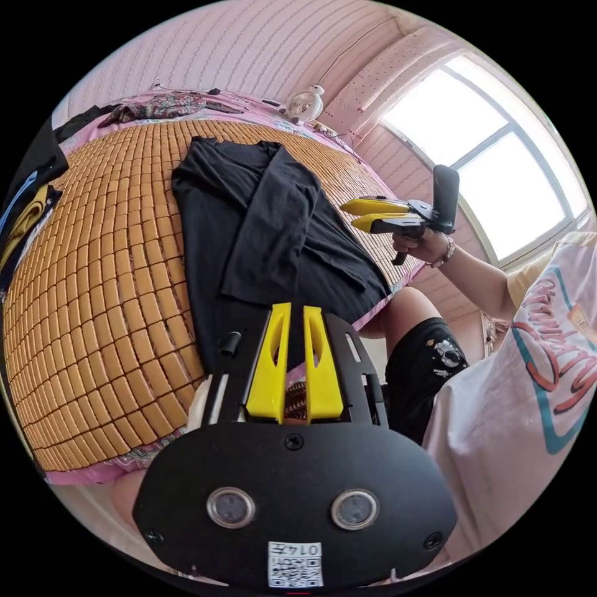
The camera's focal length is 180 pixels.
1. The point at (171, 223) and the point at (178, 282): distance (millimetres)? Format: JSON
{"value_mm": 115}
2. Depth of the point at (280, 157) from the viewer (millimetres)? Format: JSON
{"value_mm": 456}
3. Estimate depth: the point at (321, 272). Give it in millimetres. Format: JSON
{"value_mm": 356}
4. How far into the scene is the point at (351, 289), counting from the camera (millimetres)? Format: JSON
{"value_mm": 381}
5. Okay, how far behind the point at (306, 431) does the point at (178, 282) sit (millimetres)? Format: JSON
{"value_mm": 169}
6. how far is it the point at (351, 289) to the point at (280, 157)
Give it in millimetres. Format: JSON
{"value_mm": 490}
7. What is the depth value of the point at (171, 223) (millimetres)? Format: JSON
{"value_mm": 232}
